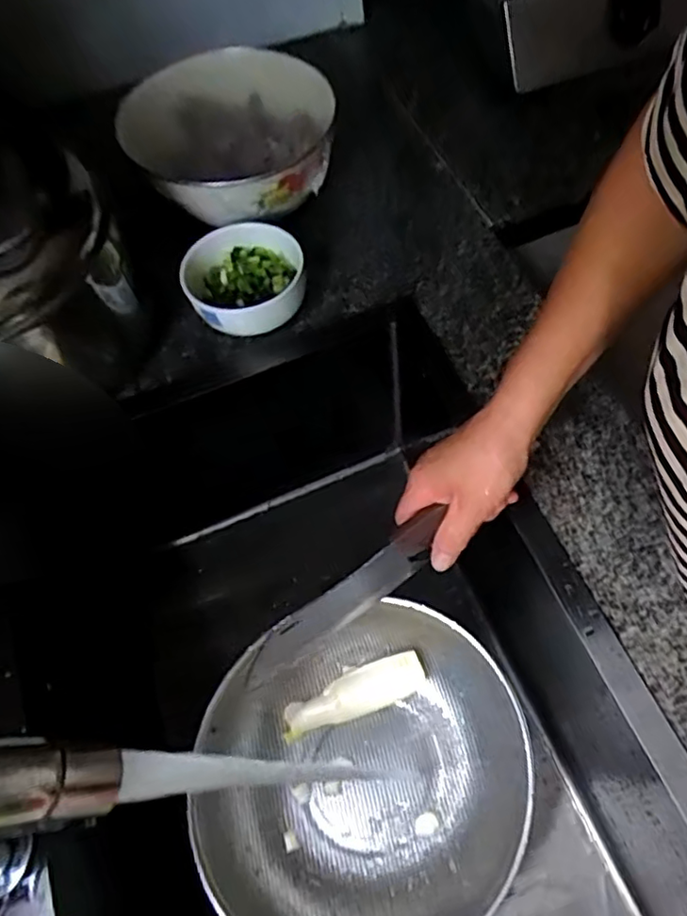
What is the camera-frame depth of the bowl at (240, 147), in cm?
61.8
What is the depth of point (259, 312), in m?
0.537
